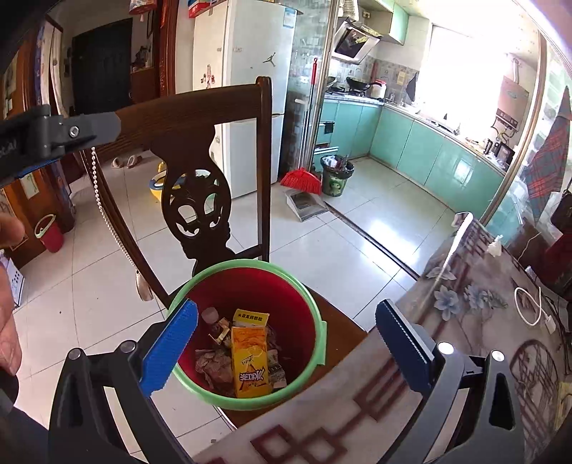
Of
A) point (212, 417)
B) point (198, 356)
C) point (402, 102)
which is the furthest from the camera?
point (402, 102)

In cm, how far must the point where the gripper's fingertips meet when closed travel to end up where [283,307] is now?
28.6

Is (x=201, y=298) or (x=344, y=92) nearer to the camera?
(x=201, y=298)

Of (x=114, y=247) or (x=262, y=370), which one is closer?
(x=262, y=370)

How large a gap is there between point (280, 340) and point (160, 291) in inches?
11.92

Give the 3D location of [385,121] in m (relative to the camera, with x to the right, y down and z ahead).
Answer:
(1.182, -1.418, 2.153)

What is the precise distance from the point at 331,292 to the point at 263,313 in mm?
781

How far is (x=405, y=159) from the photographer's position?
86.89 inches

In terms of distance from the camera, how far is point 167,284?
1.06 m

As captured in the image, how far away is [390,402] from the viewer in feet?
0.56

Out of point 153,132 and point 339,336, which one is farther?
point 339,336

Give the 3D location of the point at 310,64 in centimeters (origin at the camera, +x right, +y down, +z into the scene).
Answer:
(16.4, -122.0, 115.3)

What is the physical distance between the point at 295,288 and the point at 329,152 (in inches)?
70.88

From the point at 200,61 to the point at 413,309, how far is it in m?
1.72

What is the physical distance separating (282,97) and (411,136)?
5.351 feet

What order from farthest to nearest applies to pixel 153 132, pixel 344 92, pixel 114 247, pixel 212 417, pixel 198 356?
pixel 344 92
pixel 114 247
pixel 212 417
pixel 198 356
pixel 153 132

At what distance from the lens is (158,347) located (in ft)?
0.23

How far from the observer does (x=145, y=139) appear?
11.90 inches

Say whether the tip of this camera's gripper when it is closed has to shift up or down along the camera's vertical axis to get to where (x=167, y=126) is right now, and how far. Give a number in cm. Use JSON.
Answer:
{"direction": "up", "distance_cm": 24.6}

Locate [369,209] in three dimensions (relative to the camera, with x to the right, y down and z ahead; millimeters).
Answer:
(685, -261, 1730)

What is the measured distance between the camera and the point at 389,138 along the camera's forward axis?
2230 millimetres

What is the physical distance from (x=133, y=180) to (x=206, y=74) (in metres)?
1.31

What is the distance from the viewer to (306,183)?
1.56 meters

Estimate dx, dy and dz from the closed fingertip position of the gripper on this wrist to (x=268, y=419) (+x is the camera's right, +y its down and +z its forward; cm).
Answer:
(-2.0, 14.5, 3.8)

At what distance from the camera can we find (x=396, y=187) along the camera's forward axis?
6.898ft

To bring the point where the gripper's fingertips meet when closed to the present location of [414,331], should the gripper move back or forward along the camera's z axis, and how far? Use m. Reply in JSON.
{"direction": "back", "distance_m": 0.054}

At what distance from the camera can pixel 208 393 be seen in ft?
0.69
